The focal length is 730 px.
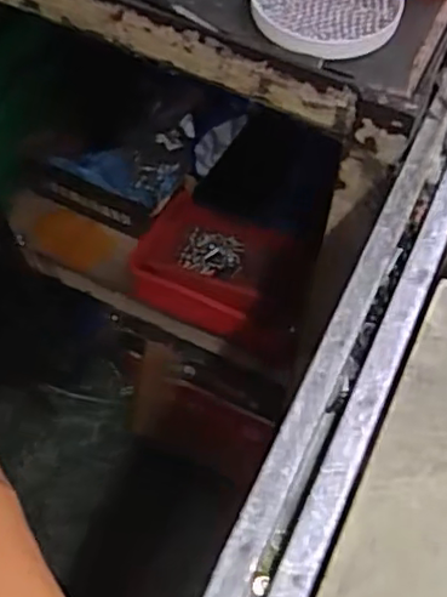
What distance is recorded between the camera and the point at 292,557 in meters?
0.32

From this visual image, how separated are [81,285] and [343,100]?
467mm

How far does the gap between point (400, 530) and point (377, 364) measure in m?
0.08

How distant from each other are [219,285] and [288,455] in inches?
15.82

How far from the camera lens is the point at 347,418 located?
355mm

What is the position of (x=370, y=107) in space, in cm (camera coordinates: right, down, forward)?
(9.0, -11.7, 43.8)

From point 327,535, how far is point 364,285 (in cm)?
13.0

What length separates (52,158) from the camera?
2.765ft

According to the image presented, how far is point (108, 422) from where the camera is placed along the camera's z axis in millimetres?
1116

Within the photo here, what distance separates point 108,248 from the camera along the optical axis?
87.0 centimetres

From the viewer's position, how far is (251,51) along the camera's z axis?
1.490 ft

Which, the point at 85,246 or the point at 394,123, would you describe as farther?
the point at 85,246

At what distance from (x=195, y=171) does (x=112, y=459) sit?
0.50m

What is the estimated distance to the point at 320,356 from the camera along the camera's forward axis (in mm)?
370

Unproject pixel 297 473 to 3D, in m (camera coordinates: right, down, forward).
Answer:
(0.035, 0.081, 0.345)

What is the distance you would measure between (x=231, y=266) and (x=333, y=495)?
49.4 cm

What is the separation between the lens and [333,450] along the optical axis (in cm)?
34.7

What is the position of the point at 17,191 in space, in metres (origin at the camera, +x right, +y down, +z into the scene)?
(-0.252, -0.133, 0.895)

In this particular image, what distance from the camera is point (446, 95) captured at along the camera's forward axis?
18.02 inches
